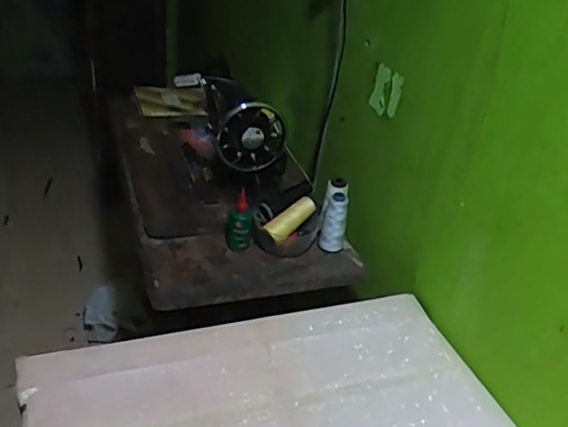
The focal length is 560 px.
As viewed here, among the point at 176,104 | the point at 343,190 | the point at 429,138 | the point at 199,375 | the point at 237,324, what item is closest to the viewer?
the point at 199,375

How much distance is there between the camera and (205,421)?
720 millimetres

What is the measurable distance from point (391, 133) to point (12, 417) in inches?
49.93

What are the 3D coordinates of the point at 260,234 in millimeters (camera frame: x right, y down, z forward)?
(-44, 40, 1057)

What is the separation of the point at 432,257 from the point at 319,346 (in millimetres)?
270

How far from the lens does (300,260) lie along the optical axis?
1059 mm

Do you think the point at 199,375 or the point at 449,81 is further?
the point at 449,81

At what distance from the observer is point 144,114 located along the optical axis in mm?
1535

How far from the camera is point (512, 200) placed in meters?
0.784

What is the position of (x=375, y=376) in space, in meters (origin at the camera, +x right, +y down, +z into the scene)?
(0.133, 0.235, 0.813)

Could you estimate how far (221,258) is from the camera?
1017 mm

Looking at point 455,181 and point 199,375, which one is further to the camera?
point 455,181

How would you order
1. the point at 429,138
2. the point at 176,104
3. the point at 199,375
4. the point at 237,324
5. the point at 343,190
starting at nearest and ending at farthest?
1. the point at 199,375
2. the point at 237,324
3. the point at 429,138
4. the point at 343,190
5. the point at 176,104

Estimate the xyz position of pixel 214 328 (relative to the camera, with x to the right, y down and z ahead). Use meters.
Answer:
(-0.106, 0.175, 0.856)

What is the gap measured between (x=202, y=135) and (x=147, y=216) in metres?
0.421

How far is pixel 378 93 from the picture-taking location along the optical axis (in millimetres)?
1048

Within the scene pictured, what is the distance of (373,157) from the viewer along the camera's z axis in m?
1.123

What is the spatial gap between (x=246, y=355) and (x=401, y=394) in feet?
0.740

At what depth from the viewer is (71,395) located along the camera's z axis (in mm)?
727

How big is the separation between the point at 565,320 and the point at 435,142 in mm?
376

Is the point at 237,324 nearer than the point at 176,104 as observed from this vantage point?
Yes

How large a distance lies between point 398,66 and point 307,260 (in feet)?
1.305

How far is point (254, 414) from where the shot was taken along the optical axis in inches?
29.16
